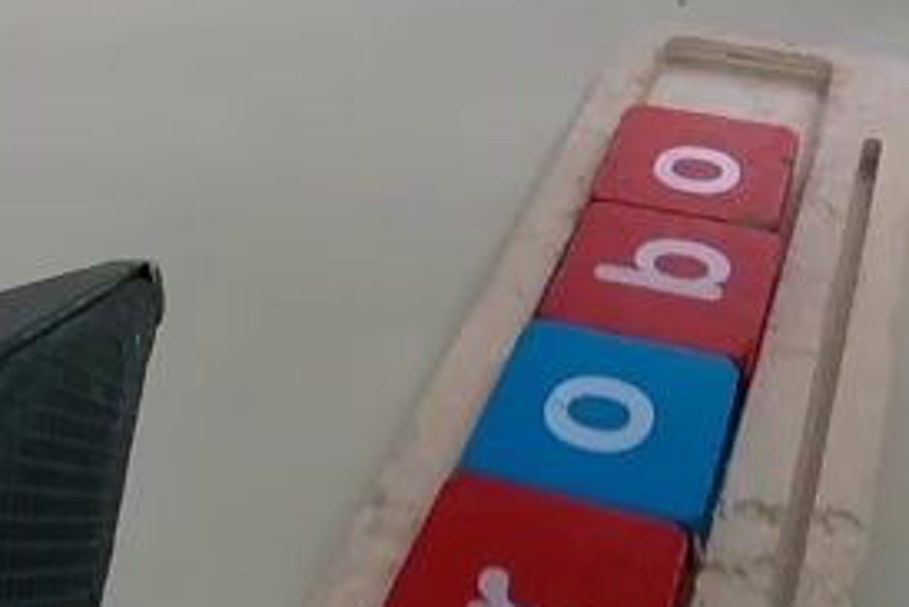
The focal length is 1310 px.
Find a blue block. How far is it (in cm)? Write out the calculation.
Position in the image: (605, 419)
Edges: (496, 386), (723, 448)
Span in pixels = √((723 - 496)² + (448 - 386)²) = 235 px
Physical span ≈ 2.9 cm
Distance = focal length × physical span / span in pixels = 1310 × 2.9 / 235 = 16.2 cm
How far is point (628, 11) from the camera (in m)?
0.27
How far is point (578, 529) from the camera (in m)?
0.15
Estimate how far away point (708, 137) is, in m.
0.22
